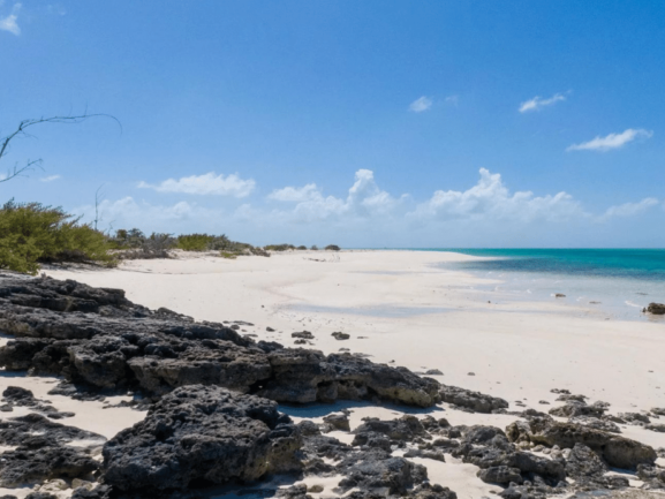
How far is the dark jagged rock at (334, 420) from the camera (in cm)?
548.0
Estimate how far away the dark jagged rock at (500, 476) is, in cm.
438.7
